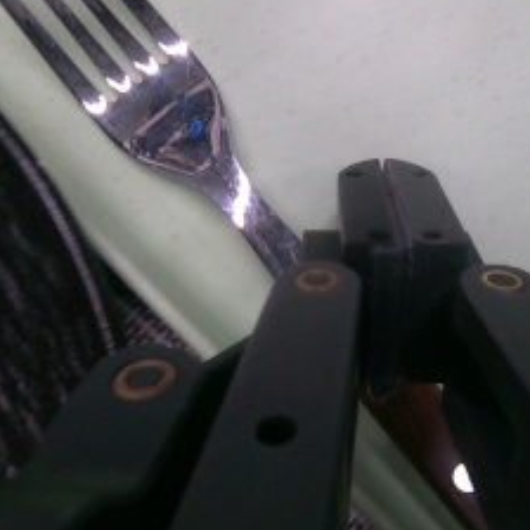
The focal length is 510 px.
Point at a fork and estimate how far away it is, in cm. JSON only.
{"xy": [154, 107], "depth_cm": 10.5}
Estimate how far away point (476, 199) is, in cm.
11.0
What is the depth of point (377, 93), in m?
0.109
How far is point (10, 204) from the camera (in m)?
0.087
